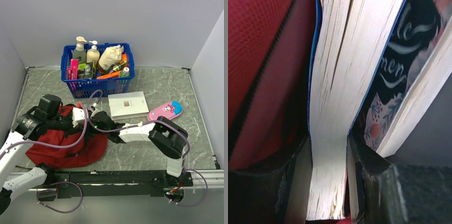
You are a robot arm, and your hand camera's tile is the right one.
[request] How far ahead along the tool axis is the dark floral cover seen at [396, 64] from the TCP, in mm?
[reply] I'd say 13 millimeters.
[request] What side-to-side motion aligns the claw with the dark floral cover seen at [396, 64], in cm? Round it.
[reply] 4 centimeters to the right or so.
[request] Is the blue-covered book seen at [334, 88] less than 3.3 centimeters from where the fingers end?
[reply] No
